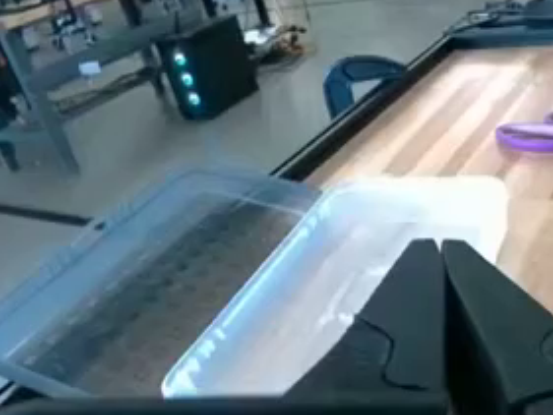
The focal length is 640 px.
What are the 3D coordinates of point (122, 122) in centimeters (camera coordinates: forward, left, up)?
(409.2, 91.5, 52.4)

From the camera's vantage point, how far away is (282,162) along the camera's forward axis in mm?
608

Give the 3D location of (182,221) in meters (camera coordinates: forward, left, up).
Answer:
(0.502, 0.068, -0.010)

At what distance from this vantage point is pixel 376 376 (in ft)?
0.204

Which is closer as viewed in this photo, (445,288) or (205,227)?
(445,288)

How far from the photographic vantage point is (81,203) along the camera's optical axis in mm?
3080

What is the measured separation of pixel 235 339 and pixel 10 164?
3866 millimetres

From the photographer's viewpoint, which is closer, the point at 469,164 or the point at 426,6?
the point at 469,164

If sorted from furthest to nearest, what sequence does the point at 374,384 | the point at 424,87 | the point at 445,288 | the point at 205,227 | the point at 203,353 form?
the point at 424,87 > the point at 205,227 > the point at 203,353 > the point at 445,288 > the point at 374,384

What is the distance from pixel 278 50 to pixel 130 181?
1.599 meters

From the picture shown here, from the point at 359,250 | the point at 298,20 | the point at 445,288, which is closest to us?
the point at 445,288

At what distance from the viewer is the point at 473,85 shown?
67.6 centimetres

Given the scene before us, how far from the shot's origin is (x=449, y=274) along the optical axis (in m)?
0.088

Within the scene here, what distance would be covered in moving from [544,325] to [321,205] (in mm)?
380

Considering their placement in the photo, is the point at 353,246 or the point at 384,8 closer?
the point at 353,246

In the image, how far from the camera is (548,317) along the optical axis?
0.234 ft

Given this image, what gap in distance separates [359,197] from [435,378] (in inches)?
15.63

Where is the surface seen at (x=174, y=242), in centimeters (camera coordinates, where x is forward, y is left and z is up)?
(48.4, 7.1, -2.5)

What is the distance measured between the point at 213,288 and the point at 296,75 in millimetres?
3618

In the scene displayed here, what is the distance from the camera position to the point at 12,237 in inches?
119.56

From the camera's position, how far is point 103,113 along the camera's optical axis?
4.413m

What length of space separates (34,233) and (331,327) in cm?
283.2

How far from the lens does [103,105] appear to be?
4.620 m
